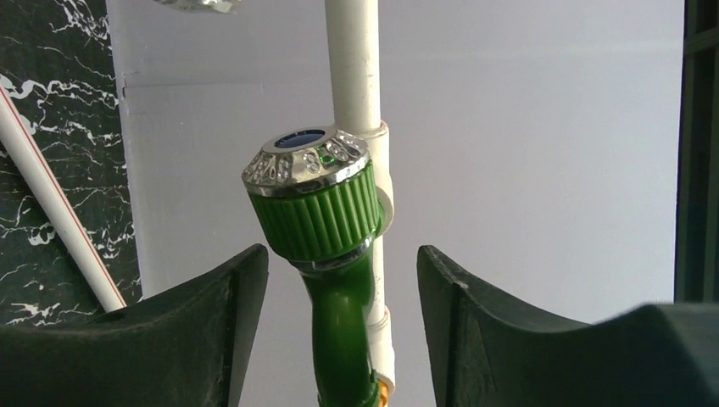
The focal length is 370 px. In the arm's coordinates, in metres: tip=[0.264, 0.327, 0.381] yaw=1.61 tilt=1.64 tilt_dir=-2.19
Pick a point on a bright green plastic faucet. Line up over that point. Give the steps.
Bright green plastic faucet: at (308, 175)
Where the gripper would land: left of the picture
Offset right in the picture ≈ -0.024 m, ignoring height (the point only appears right of the landing spot because of the viewpoint)
Offset up in the picture ≈ -0.054 m
Picture right, in the arm's axes = (cos(yaw), sin(yaw)) = (cos(1.61), sin(1.61)) = (-0.039, 0.999)
Picture up, in the arm's axes = (-sin(yaw), cos(yaw)) = (-0.999, -0.039)
Move = offset right * picture right + offset up * picture up = -0.024 * (-0.039, 0.999) + (-0.054) * (-0.999, -0.039) = (0.055, -0.022) m
New position = tip + move = (0.264, 0.327) + (0.055, -0.022) = (0.319, 0.305) m
Length of the move = sqrt(0.055^2 + (-0.022)^2) = 0.059 m
Lined up before the move (within 0.02 m)? 0.059 >= 0.02, so no
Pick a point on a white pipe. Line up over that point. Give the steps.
White pipe: at (16, 137)
Where the gripper would land: left of the picture
Offset right in the picture ≈ -0.134 m, ignoring height (the point only appears right of the landing spot because of the viewpoint)
Offset up in the picture ≈ 0.230 m
Picture right, in the arm's axes = (cos(yaw), sin(yaw)) = (cos(1.61), sin(1.61)) = (-0.039, 0.999)
Picture up, in the arm's axes = (-sin(yaw), cos(yaw)) = (-0.999, -0.039)
Move = offset right * picture right + offset up * picture up = -0.134 * (-0.039, 0.999) + 0.230 * (-0.999, -0.039) = (-0.225, -0.143) m
New position = tip + move = (0.264, 0.327) + (-0.225, -0.143) = (0.039, 0.184) m
Length of the move = sqrt((-0.225)^2 + (-0.143)^2) = 0.267 m
Lined up before the move (within 0.02 m)? 0.267 >= 0.02, so no
